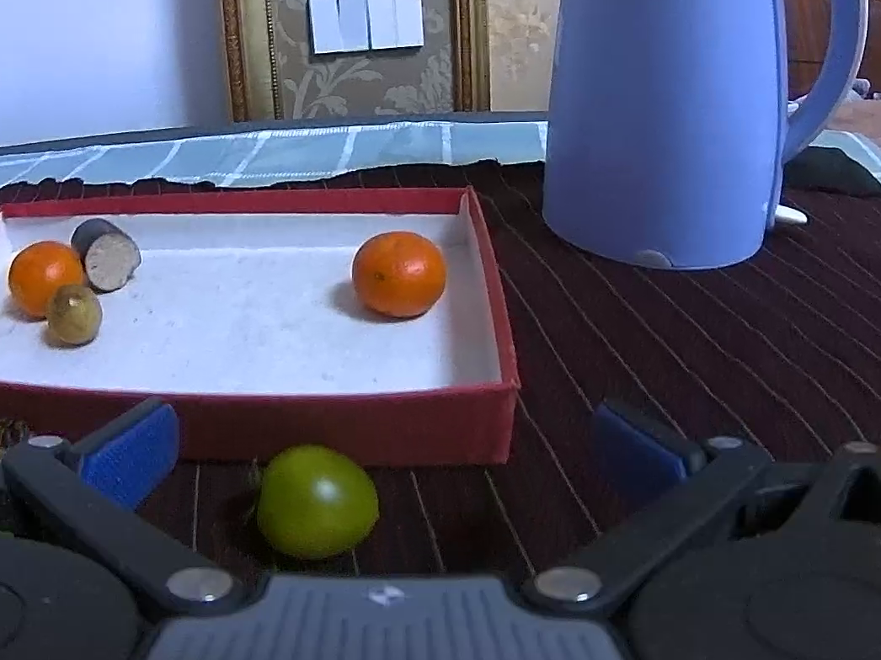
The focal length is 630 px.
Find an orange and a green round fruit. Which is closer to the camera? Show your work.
Orange: pixel (397, 269), depth ≈ 27.8 cm
Green round fruit: pixel (317, 502), depth ≈ 15.7 cm
Comparison: 15.7 < 27.8
Closer: green round fruit
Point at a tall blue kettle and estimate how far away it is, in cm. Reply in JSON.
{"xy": [673, 136], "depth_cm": 30.6}
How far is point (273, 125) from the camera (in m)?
0.668
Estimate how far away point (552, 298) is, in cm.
30.4
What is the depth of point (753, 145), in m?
0.307
